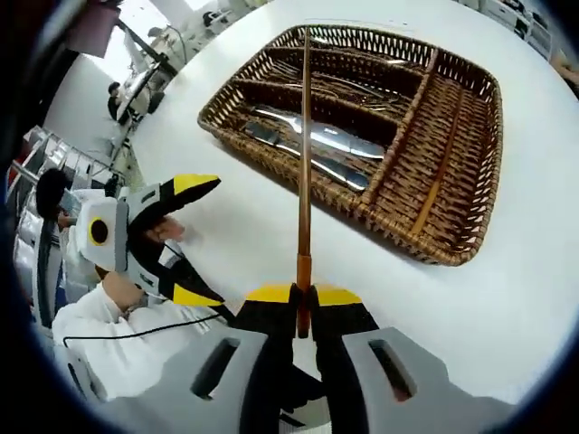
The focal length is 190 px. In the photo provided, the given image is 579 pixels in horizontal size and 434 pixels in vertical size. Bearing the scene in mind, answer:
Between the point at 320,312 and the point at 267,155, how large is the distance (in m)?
0.134

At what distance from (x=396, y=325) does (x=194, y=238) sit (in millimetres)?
272

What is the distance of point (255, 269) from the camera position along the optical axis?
0.658 feet

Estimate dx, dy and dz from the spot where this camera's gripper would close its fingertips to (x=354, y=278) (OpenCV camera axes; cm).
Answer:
(4.0, 1.8, 4.1)

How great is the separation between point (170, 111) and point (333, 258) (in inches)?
21.77

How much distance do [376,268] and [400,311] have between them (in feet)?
0.173

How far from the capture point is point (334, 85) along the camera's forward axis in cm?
22.3

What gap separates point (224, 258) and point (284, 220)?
9.2 cm

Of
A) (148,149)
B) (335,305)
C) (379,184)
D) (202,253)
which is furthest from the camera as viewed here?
(148,149)

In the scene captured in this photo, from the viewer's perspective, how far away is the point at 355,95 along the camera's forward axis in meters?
0.207

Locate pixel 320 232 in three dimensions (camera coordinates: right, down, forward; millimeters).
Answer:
(20, 32, 192)

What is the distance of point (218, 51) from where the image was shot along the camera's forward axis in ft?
1.430

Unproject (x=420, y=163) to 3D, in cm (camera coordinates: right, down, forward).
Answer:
(12.0, -3.9, 16.3)

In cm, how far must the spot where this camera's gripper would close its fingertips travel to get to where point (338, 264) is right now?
5.6

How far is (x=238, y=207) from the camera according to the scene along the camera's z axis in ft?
0.761

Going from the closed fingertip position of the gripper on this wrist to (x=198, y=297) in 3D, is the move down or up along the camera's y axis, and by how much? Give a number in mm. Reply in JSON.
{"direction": "down", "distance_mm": 27}

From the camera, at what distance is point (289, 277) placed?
188 mm

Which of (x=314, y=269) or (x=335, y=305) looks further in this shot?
(x=314, y=269)

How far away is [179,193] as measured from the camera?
0.516 ft

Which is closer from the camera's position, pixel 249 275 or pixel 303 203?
pixel 303 203

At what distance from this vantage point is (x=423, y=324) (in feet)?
0.427

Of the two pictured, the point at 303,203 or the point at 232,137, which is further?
the point at 232,137

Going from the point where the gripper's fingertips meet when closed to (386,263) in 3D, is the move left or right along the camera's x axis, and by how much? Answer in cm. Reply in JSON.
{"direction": "right", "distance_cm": 7.1}

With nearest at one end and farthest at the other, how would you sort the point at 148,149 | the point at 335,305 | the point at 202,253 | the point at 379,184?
1. the point at 335,305
2. the point at 379,184
3. the point at 202,253
4. the point at 148,149

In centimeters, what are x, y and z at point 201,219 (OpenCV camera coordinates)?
(-14.1, 2.5, 24.7)

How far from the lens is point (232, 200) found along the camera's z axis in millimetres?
238

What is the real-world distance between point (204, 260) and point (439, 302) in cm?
28.2
